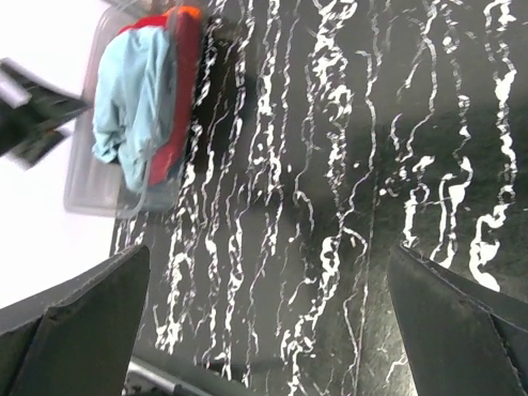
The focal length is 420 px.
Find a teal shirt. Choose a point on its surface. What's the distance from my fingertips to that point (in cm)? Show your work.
Where the fingertips would meet: at (266, 254), depth ≈ 14.9 cm
Teal shirt: at (137, 66), depth ≈ 67.6 cm
Ahead = object depth − fingertip depth = 67.6 − 14.9 = 52.7 cm
Right of the fingertips ≈ -21.6 cm
Down from the fingertips ≈ -23.4 cm
Total distance = √(ahead² + right² + down²) = √(52.7² + (-21.6)² + (-23.4)²) = 61.6 cm
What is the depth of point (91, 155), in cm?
85.6
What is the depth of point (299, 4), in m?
0.600
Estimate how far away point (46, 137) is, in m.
0.438
